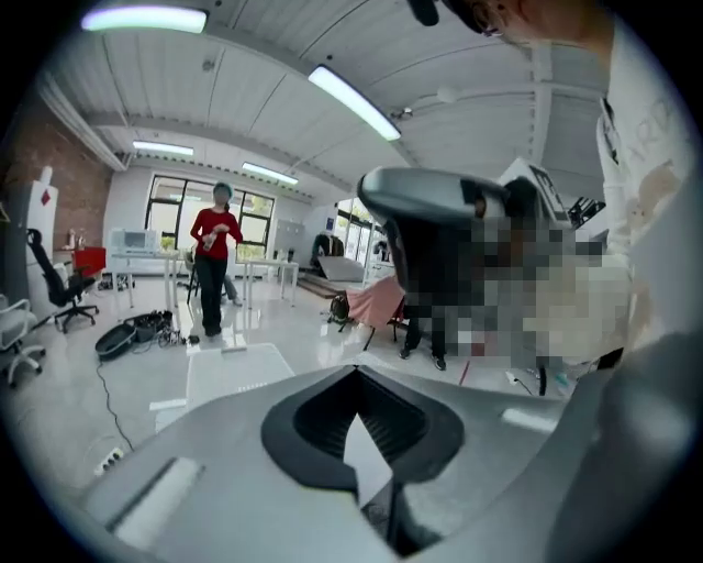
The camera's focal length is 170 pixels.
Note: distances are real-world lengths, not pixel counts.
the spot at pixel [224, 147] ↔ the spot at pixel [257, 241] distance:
2.8 m
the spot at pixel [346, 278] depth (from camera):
5.1 m
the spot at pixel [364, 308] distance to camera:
1.8 m
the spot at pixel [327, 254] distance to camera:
5.5 m
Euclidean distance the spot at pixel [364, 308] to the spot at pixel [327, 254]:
4.0 m
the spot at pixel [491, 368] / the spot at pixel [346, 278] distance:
4.2 m
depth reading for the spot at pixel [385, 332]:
2.3 m
